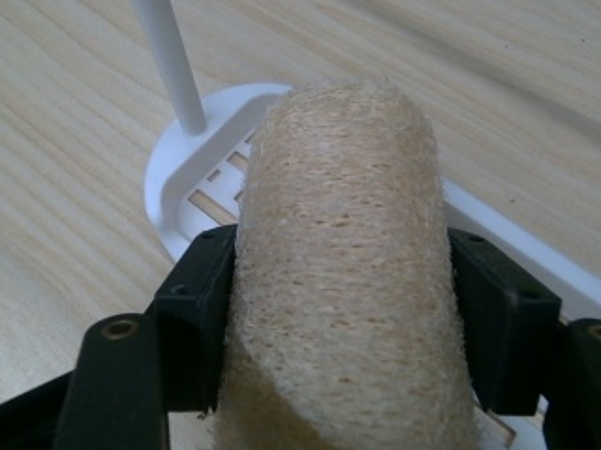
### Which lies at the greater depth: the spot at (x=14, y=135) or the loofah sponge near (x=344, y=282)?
the spot at (x=14, y=135)

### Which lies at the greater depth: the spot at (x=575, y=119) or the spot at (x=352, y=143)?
the spot at (x=575, y=119)

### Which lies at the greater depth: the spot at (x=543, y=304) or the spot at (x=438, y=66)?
the spot at (x=438, y=66)

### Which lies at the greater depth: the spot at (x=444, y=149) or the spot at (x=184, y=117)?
the spot at (x=444, y=149)

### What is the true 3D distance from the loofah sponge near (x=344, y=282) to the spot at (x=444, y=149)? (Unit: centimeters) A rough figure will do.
approx. 10 cm

